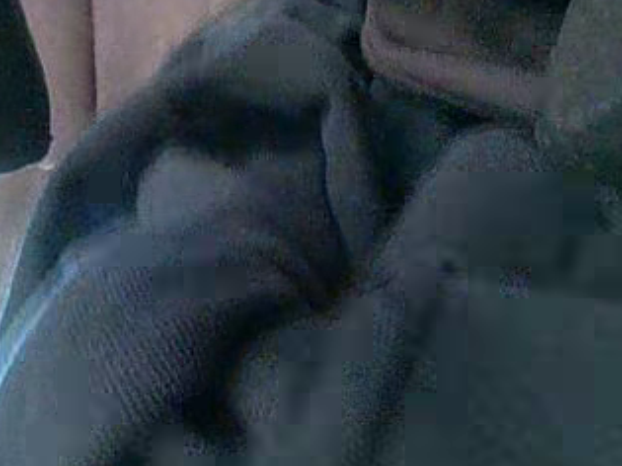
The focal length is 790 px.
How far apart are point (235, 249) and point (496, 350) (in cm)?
3.3

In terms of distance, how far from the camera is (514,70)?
0.117 m

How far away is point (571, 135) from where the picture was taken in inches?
3.12

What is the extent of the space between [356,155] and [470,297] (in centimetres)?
4.5

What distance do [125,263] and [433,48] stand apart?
0.216 ft

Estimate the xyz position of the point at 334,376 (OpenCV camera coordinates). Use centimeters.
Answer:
(0.2, 1.4, 7.5)

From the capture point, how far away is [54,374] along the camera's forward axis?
0.083 m

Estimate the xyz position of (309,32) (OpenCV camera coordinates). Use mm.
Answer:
(0, -37, 141)

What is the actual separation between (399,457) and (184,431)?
0.068ft

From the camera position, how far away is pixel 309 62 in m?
0.134

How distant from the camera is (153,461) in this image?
7.4cm

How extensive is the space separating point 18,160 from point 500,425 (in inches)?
2.17

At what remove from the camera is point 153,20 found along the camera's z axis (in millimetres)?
871

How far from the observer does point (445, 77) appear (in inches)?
4.82

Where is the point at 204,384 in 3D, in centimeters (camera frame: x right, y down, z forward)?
(-1.1, 1.5, 7.8)

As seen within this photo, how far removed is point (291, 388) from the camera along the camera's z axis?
0.250 feet

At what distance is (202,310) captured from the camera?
81mm
